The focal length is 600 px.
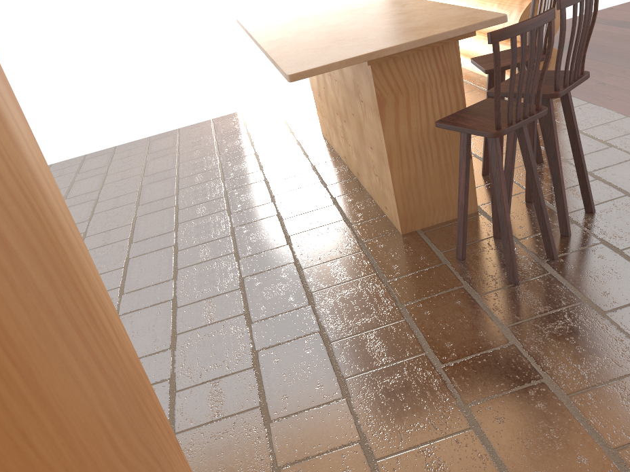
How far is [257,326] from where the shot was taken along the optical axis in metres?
3.39

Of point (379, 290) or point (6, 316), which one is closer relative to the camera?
point (6, 316)

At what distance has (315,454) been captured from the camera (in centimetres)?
247

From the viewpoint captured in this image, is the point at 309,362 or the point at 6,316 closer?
the point at 6,316

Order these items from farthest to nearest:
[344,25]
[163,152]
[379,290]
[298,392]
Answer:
[163,152], [344,25], [379,290], [298,392]

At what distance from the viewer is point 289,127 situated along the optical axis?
6.65m

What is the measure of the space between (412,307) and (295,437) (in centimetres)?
99

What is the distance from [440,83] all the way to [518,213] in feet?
3.20

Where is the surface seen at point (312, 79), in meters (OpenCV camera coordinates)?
(-0.03, -1.49, 5.74)

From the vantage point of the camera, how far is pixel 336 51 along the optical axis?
3.28 m

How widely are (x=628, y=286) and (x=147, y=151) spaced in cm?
561

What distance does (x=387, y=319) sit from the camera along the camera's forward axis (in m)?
3.16

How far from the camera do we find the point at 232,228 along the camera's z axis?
463 centimetres

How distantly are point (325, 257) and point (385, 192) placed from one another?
0.61m

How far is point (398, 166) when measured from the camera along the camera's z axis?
147 inches

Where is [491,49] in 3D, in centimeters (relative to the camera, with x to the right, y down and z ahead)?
(182, -192, 618)

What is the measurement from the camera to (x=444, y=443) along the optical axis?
7.77 feet

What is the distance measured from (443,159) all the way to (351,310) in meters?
1.16

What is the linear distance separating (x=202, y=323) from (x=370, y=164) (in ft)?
5.32

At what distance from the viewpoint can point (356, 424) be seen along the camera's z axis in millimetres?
2562

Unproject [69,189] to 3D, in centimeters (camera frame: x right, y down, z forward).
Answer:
(-264, -50, 650)

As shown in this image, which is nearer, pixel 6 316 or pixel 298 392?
pixel 6 316

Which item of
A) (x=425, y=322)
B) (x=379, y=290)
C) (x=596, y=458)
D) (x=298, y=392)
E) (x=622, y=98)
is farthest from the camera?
(x=622, y=98)
